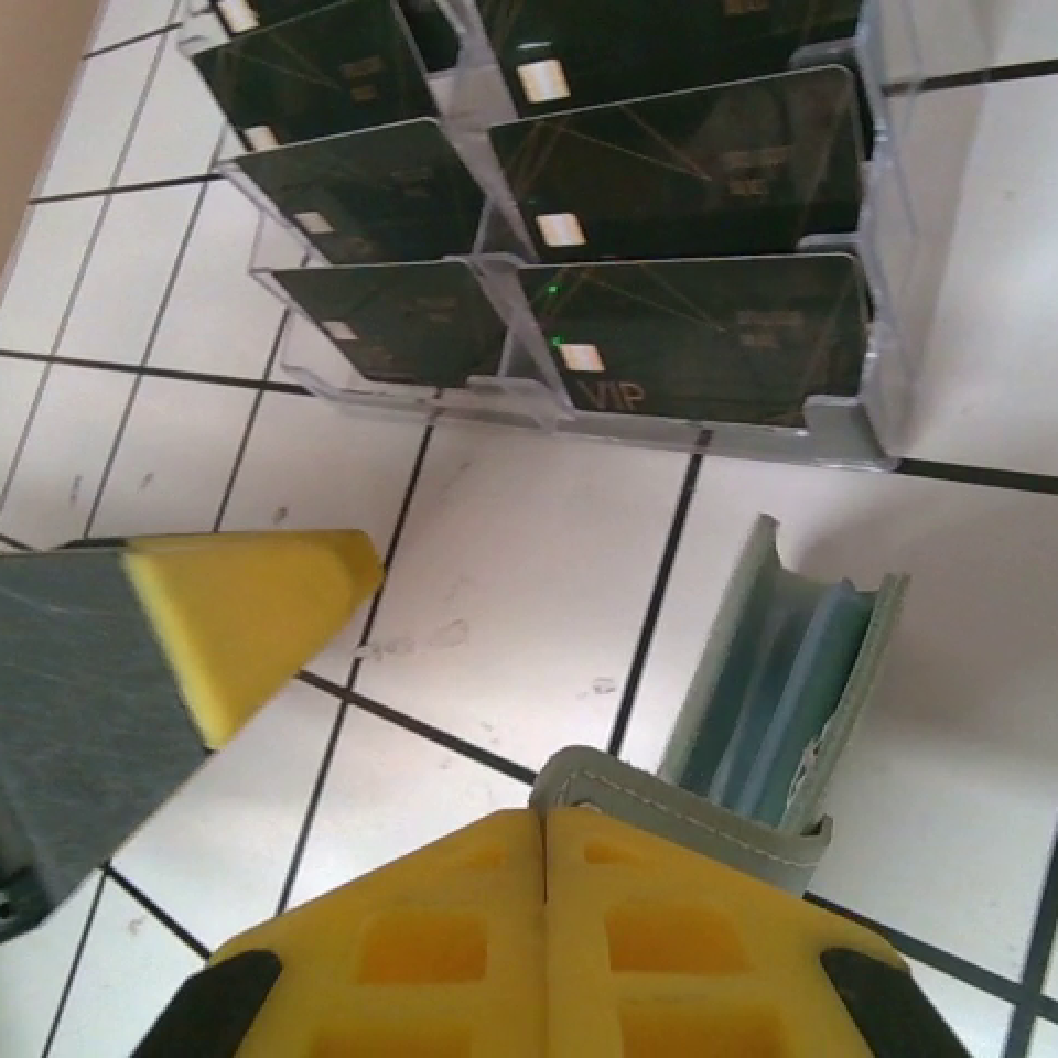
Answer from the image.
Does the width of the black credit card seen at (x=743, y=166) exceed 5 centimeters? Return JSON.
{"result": false}
